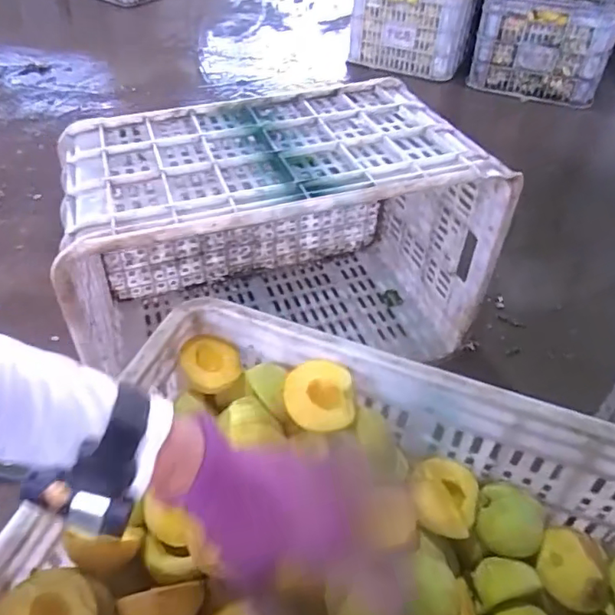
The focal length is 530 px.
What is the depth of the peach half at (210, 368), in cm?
54.9
